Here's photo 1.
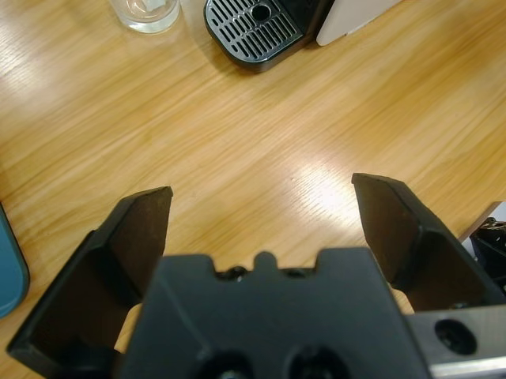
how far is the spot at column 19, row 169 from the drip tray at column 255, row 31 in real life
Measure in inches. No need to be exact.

10

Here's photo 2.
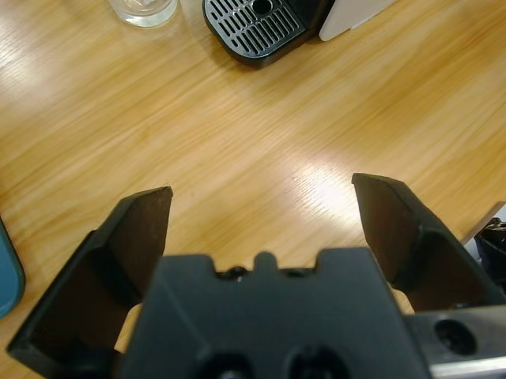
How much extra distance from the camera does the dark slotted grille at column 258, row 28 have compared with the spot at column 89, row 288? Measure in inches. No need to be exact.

6

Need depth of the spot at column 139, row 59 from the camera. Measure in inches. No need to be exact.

9

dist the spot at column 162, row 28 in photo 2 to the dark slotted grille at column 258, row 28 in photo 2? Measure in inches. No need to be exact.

4

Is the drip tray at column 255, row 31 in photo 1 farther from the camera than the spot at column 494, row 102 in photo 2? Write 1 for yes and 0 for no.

0

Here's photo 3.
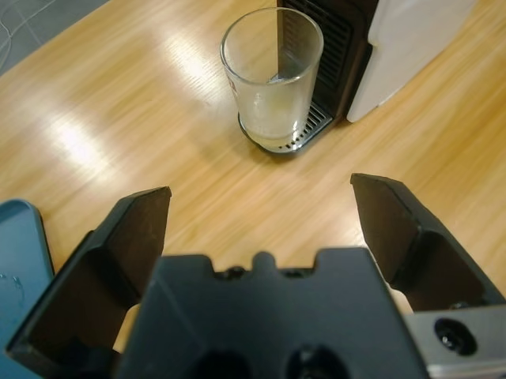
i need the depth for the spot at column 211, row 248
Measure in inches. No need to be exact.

9

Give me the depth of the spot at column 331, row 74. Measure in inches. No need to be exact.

8

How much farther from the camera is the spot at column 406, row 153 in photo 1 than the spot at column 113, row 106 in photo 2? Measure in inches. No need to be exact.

2

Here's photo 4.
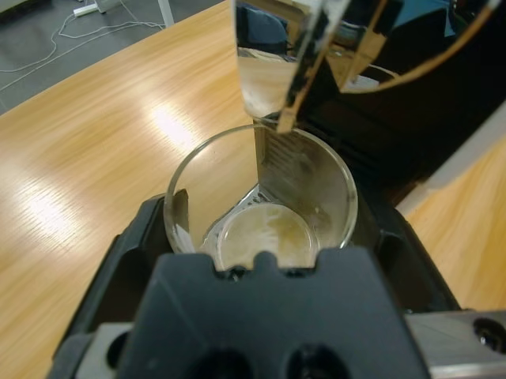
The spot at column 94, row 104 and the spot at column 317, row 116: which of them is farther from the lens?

spot at column 94, row 104

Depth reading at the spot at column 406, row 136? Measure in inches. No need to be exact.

3

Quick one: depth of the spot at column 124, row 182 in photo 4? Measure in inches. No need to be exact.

9

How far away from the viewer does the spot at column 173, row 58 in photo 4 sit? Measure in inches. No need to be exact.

13

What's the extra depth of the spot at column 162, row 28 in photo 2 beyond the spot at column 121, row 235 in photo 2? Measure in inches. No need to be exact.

6

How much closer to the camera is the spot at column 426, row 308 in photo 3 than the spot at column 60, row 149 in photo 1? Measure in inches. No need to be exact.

6

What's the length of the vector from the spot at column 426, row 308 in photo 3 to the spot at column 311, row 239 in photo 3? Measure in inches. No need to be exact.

6

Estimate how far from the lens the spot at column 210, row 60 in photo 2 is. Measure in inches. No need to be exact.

9

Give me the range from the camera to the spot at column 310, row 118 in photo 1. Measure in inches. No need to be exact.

10

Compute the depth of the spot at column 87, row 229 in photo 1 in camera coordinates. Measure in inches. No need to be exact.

9

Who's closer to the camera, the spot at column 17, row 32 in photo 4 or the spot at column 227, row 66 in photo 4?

spot at column 227, row 66 in photo 4

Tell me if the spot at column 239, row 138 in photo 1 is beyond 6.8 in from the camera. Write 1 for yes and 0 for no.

1

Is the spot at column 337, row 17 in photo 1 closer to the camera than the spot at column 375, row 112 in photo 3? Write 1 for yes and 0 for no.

1

